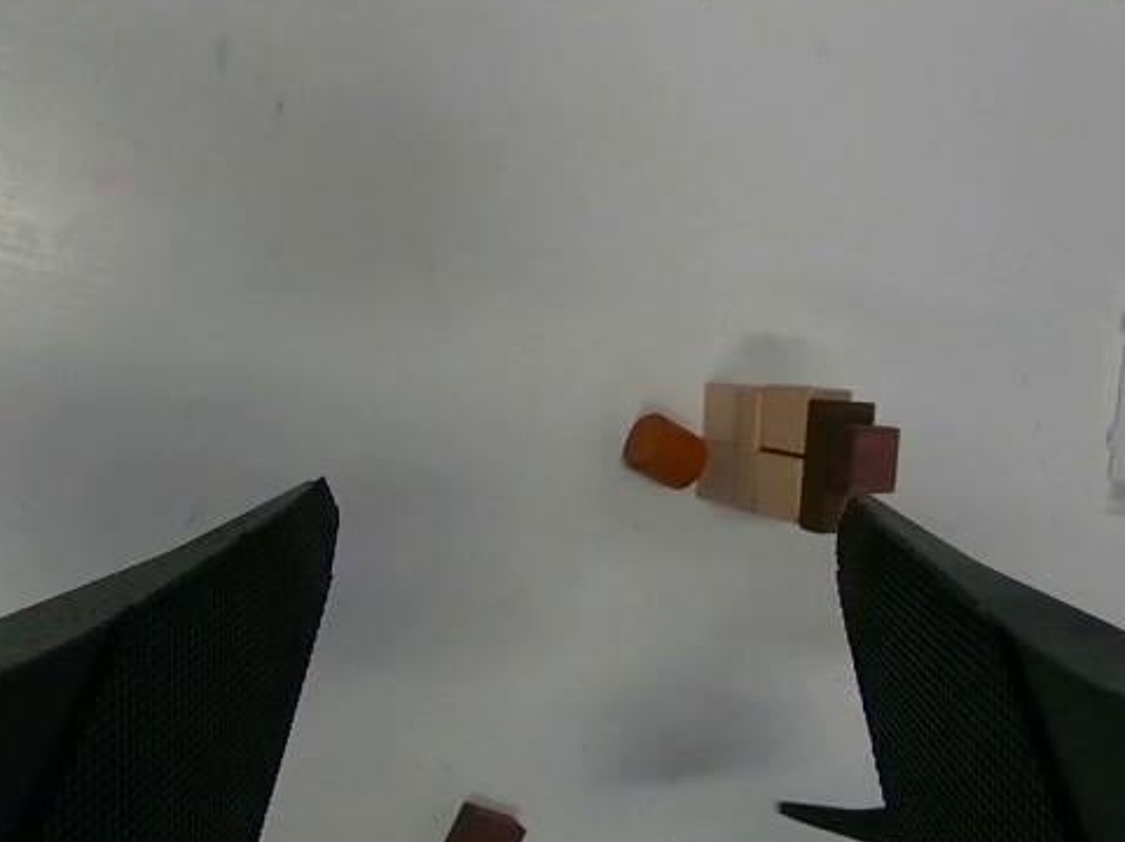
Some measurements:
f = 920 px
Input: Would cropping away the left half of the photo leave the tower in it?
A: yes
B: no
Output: A: yes
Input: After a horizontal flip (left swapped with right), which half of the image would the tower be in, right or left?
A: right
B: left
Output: B: left
